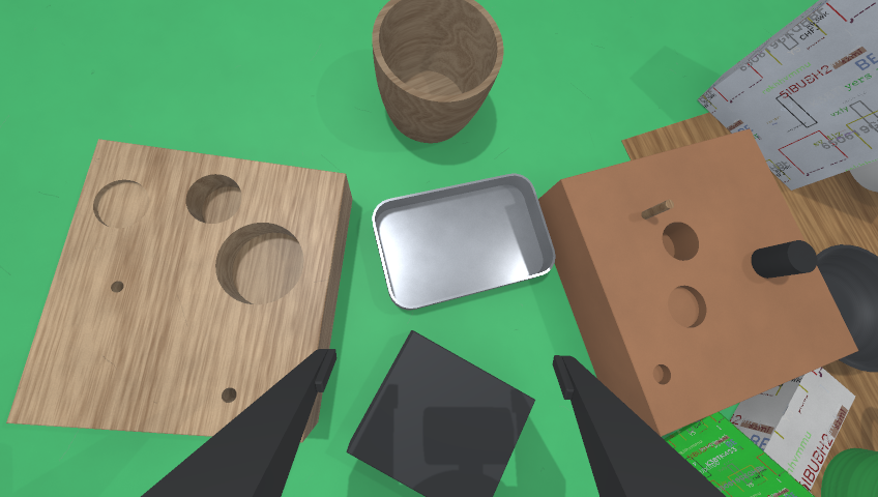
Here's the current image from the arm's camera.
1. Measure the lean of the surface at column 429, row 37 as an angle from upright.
about 7°
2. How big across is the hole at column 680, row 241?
about 2.9 centimeters
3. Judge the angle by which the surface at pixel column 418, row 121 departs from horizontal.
about 85°
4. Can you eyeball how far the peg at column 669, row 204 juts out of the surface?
about 2.5 centimeters
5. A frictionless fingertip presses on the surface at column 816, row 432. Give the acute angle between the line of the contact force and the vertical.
about 0°
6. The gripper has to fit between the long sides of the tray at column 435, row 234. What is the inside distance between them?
about 8.1 centimeters
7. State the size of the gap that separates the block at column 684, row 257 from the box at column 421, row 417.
about 6.2 centimeters
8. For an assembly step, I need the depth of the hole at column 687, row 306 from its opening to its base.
about 0.7 centimeters
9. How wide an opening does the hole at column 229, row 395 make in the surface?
about 0.8 centimeters
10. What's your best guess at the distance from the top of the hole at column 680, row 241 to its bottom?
about 2.4 centimeters
